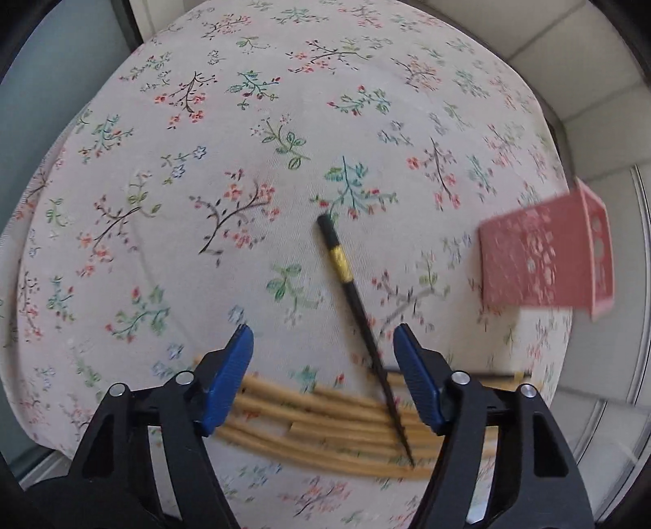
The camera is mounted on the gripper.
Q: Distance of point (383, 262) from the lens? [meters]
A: 0.149 m
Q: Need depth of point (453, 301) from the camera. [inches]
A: 6.2 in
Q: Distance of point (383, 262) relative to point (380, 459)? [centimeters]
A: 14.4 cm
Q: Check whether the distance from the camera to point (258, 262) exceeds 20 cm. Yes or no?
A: No
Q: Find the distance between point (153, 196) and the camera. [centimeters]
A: 12.2 cm
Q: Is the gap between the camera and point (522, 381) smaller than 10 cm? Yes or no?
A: No
